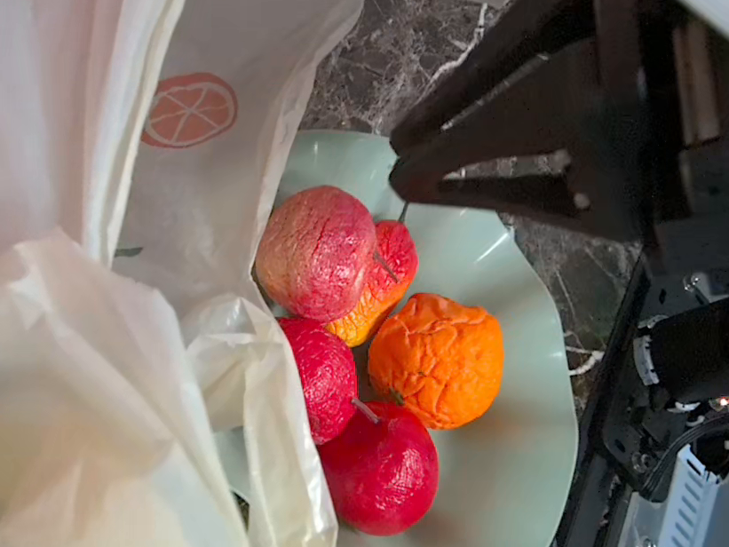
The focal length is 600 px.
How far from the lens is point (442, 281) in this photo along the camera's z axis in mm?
363

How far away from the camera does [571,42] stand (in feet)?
0.523

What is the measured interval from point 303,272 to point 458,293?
0.437 ft

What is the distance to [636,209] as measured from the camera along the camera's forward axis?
16.5cm

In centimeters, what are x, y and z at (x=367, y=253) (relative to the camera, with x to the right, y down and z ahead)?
(-0.1, -0.7, 27.4)

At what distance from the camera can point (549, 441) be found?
1.065ft

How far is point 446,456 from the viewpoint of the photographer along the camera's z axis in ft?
1.105

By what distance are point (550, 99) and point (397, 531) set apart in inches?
7.68

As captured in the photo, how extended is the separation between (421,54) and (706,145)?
1.195ft

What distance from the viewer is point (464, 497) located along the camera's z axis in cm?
31.5

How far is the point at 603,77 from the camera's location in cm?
14.6

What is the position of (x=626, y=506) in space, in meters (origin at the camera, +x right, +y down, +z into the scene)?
(0.177, 0.152, 0.426)

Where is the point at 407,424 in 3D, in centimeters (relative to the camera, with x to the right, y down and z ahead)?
(1.8, 6.7, 28.0)

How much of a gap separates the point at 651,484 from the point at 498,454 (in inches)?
6.75

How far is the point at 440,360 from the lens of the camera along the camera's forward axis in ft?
0.976

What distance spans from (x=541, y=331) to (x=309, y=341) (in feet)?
0.484

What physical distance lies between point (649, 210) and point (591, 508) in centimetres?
30.7

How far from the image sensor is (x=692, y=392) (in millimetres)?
452
